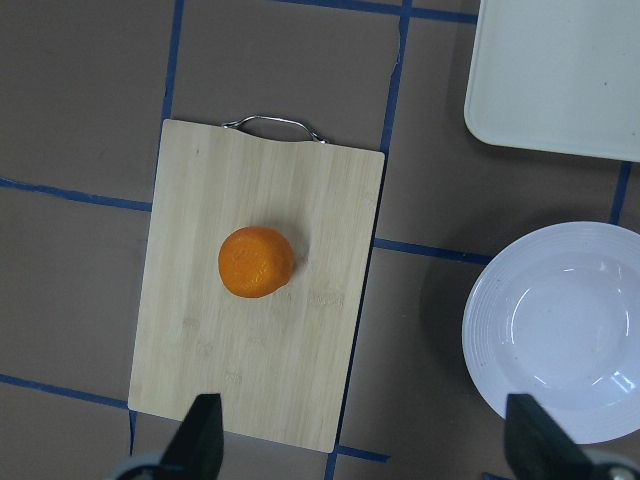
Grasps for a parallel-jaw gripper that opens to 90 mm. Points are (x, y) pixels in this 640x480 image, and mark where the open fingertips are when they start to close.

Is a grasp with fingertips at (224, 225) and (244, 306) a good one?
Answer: Yes

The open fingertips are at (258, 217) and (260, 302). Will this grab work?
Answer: Yes

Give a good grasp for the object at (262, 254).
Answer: [[238, 219], [277, 299]]

